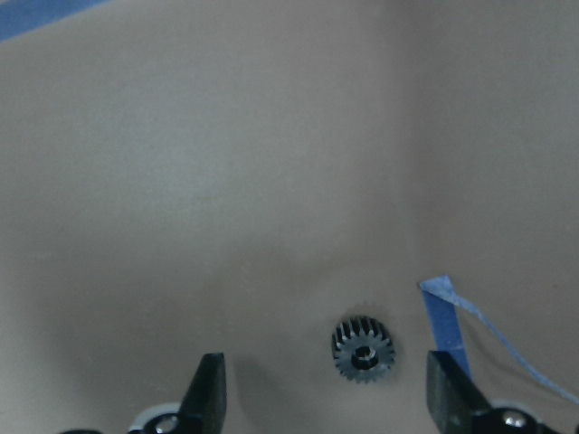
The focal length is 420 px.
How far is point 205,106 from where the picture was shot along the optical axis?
0.449 feet

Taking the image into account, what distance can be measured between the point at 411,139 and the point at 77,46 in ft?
0.365

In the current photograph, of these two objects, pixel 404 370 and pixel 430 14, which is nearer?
pixel 430 14

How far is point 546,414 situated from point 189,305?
0.146 m

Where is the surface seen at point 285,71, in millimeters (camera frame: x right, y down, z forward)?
(-2, -47, 134)

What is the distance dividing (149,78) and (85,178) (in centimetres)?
4.1

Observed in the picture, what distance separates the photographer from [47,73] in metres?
0.135

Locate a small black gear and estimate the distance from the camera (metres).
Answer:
[364,350], 0.151 metres

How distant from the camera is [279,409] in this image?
0.542ft

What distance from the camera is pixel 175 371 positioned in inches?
6.35

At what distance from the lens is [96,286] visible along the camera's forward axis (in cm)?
15.3

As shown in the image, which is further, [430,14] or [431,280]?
[431,280]

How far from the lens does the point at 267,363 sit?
0.160 m

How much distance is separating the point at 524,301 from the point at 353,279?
0.063m

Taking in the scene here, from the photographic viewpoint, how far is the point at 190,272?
0.496 ft

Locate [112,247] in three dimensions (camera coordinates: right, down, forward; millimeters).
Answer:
(-64, 10, 149)

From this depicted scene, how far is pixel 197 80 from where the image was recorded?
13.5cm
